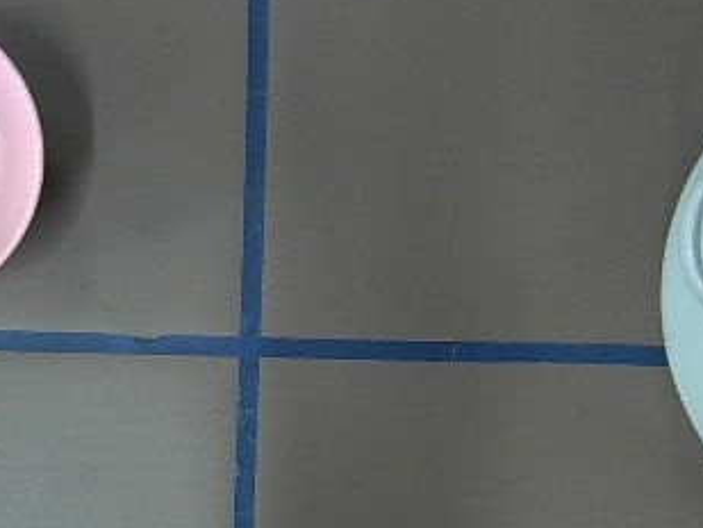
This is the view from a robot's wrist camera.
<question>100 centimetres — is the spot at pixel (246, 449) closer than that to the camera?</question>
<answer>yes</answer>
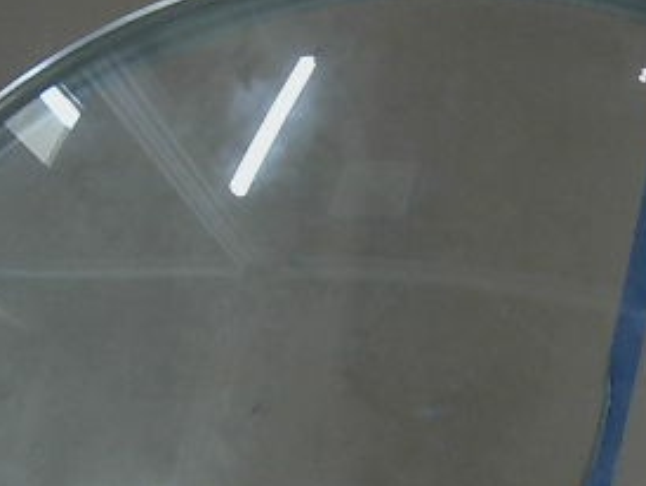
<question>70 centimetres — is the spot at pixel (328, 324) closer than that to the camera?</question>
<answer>yes</answer>
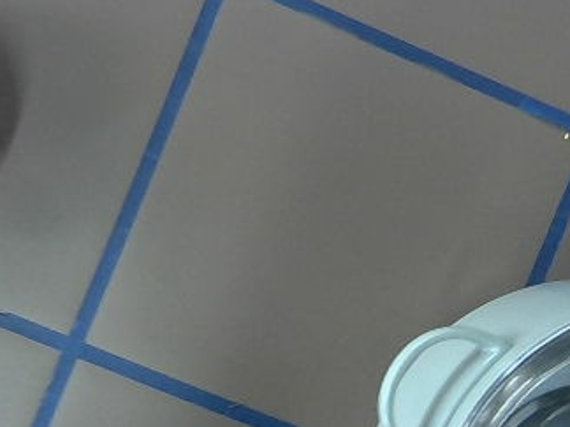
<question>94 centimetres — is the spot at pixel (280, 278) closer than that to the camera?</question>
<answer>yes</answer>
